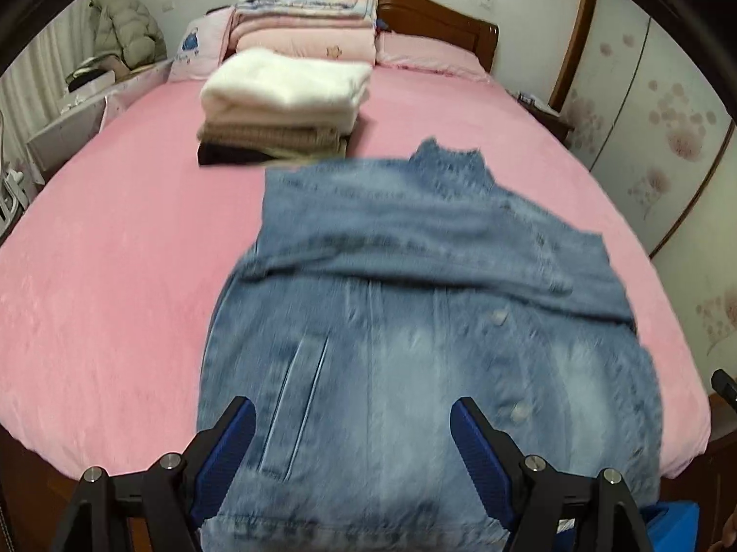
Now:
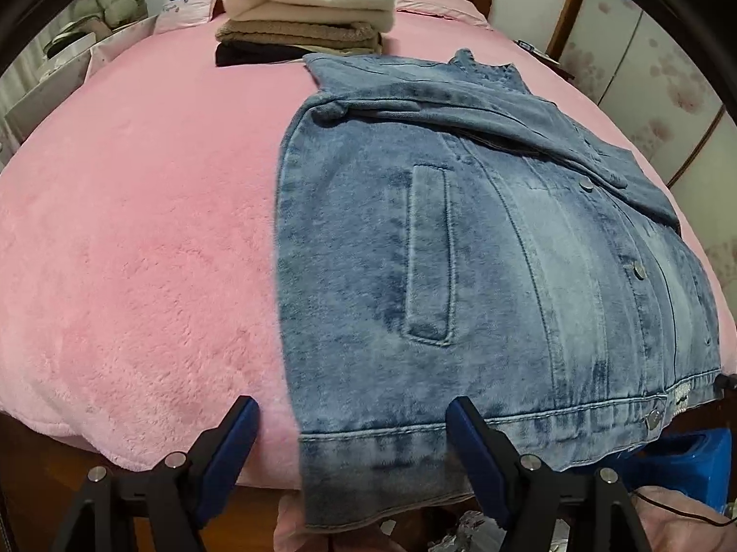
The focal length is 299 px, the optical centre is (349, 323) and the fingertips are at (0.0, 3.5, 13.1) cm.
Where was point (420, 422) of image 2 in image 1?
[263, 520]
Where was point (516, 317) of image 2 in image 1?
[340, 468]
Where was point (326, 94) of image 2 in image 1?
[254, 254]
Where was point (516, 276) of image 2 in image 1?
[352, 437]
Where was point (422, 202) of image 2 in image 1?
[296, 376]
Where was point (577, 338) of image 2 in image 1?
[401, 484]
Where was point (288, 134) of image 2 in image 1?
[220, 301]
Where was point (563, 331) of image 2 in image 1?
[385, 479]
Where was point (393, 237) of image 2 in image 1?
[264, 409]
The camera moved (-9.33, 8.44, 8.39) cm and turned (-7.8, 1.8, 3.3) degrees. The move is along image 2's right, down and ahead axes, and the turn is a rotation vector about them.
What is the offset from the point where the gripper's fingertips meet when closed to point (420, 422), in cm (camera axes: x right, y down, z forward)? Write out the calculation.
In image 1: (263, 520)
Lens distortion: too large to triangulate
Depth by eye ≈ 11.6 cm
Right of the camera ≈ 2.9 cm
Down from the camera ≈ 4.1 cm
From the fingertips = (right, down, depth) − fingertips = (2.9, 4.1, 11.6) − (0.0, 3.5, 13.1) = (2.9, 0.6, -1.5) cm
Would closing now pinch that exact spot? maybe
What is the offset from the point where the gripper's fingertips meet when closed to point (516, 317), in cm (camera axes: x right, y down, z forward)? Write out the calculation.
In image 1: (340, 468)
Lens distortion: too large to triangulate
Depth by eye ≈ 13.7 cm
Right of the camera ≈ 8.6 cm
Down from the camera ≈ -0.3 cm
From the fingertips = (right, down, depth) − fingertips = (8.6, -0.3, 13.7) − (0.0, 3.5, 13.1) = (8.6, -3.8, 0.6) cm
Would closing now pinch that exact spot? no
